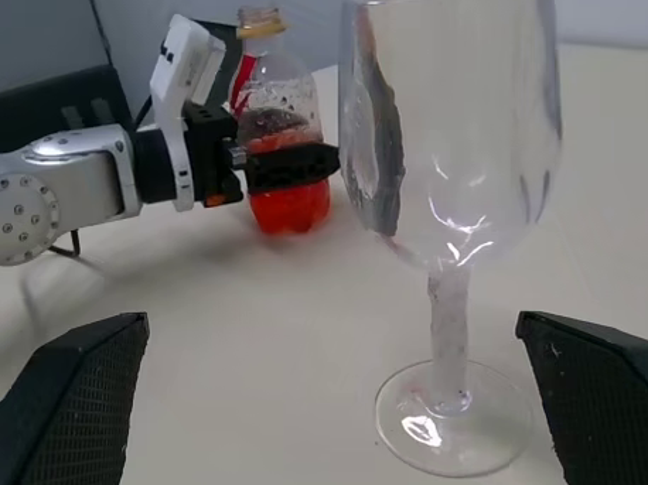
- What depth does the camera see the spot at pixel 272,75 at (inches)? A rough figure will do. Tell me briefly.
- Close to 15 in.
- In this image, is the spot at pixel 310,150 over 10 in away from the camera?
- Yes
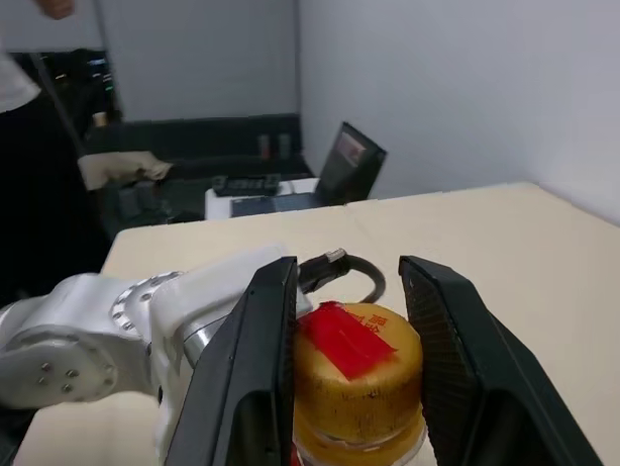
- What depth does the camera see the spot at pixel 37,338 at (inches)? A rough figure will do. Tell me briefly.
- Close to 8 in.
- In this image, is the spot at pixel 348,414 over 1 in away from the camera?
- Yes
